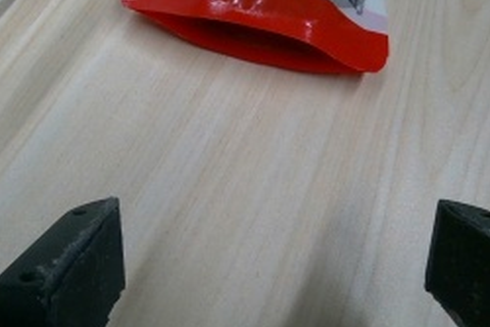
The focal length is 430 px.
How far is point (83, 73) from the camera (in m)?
0.138
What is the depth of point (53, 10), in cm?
14.6
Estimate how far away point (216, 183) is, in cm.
13.0
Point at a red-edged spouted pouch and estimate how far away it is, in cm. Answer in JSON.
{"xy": [293, 16], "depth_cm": 13.5}
